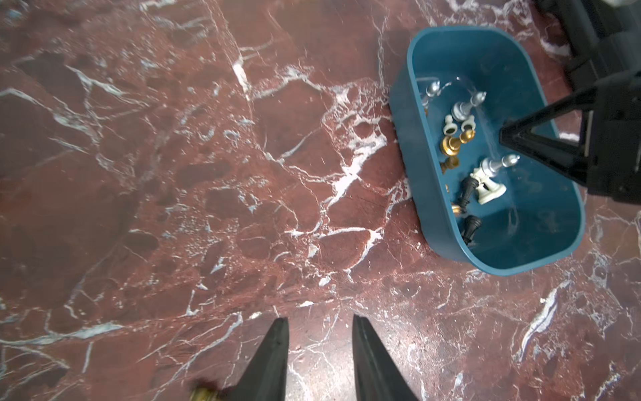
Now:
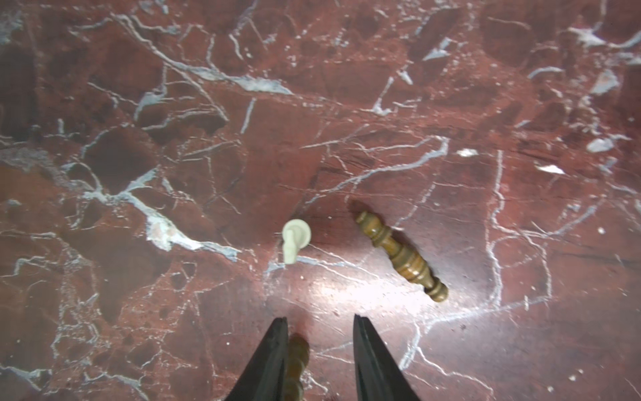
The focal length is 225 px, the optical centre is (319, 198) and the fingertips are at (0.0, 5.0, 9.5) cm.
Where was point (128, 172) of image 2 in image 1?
out of view
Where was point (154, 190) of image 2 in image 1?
out of view
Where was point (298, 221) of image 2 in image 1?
out of view
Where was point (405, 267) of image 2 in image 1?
out of view
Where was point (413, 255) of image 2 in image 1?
out of view
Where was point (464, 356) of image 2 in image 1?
out of view
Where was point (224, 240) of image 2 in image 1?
out of view
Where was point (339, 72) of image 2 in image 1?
[156, 300]
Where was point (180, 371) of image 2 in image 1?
out of view
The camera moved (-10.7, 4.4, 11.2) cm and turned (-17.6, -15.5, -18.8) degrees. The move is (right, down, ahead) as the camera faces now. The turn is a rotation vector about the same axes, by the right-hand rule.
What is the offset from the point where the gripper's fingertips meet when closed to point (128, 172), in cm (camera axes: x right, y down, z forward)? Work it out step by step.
In image 1: out of view, so can't triangulate
Depth by eye ~ 15.0 cm
Right of the camera = (x - centre x) * depth / focal length = (128 - 319) * 15.0 / 225 = -12.7 cm
Down from the camera = (y - centre y) * depth / focal length = (172 - 198) * 15.0 / 225 = -1.7 cm
From the fingertips = (right, down, depth) - fingertips = (-12.7, -1.7, 15.0) - (0.0, 5.0, 9.5) = (-12.7, -6.7, 5.5) cm
Is that point where the fingertips would close? no
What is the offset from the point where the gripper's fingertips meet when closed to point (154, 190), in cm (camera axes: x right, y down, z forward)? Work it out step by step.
In image 1: out of view, so can't triangulate
Depth by eye ~ 15.0 cm
Right of the camera = (x - centre x) * depth / focal length = (154 - 319) * 15.0 / 225 = -11.0 cm
Down from the camera = (y - centre y) * depth / focal length = (190 - 198) * 15.0 / 225 = -0.5 cm
From the fingertips = (right, down, depth) - fingertips = (-11.0, -0.5, 15.0) - (0.0, 5.0, 9.5) = (-11.0, -5.5, 5.5) cm
Is that point where the fingertips would close? no
